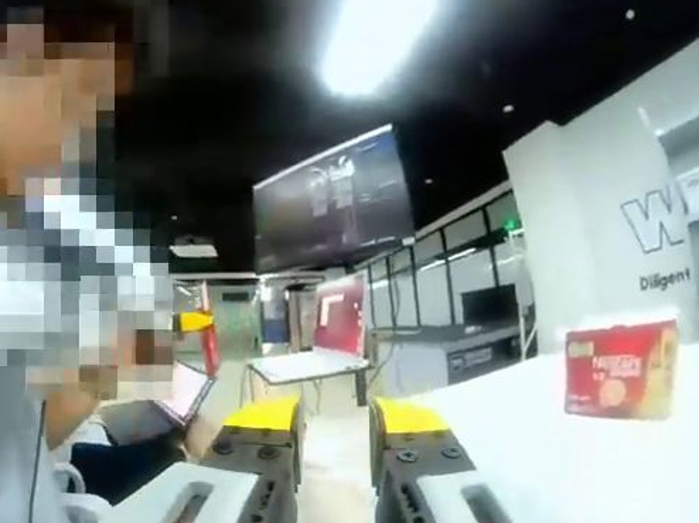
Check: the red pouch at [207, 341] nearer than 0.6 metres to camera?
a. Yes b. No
a. Yes
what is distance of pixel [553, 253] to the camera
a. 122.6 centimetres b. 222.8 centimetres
b. 222.8 centimetres
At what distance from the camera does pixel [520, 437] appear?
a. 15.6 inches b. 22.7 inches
a. 15.6 inches
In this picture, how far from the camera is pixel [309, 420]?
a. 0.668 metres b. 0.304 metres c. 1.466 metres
a. 0.668 metres
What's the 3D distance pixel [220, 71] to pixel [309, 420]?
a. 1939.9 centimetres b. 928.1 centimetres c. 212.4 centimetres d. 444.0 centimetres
c. 212.4 centimetres
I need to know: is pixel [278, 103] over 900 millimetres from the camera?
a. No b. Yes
b. Yes
